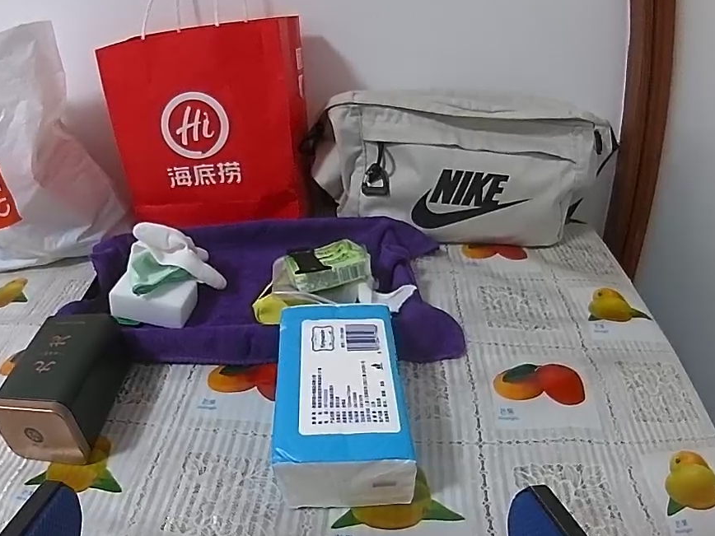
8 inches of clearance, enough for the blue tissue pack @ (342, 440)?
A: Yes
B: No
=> A
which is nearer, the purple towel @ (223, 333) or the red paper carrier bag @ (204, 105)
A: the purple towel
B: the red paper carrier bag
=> A
